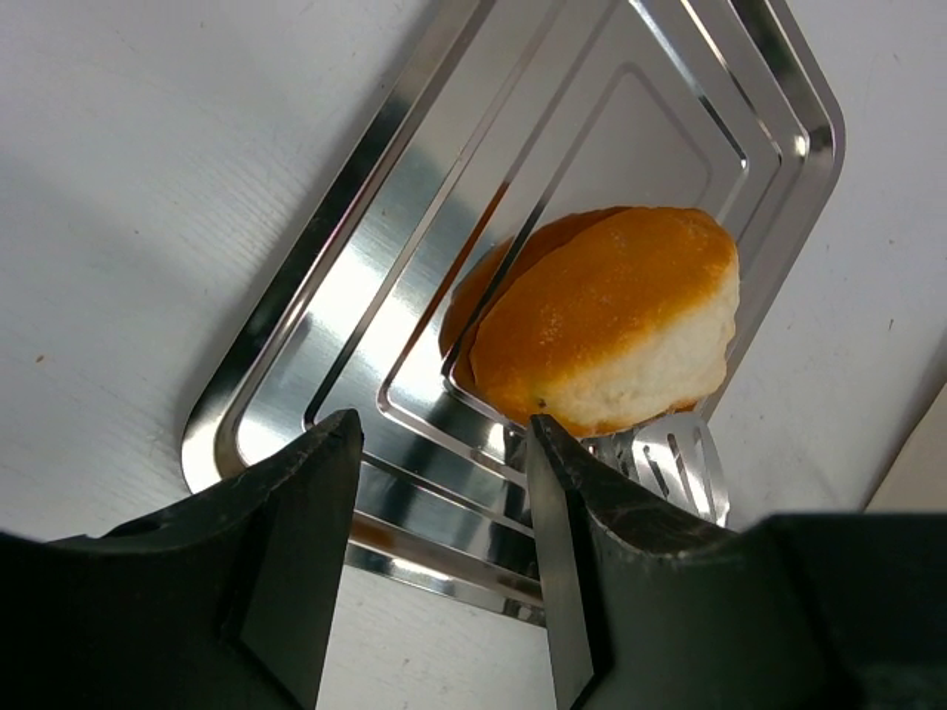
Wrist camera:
(1) The tray near column 530, row 111: nearer than 40 centimeters to the end effector's fingertips? Write 1 for yes and 0 for no.
Solution: 1
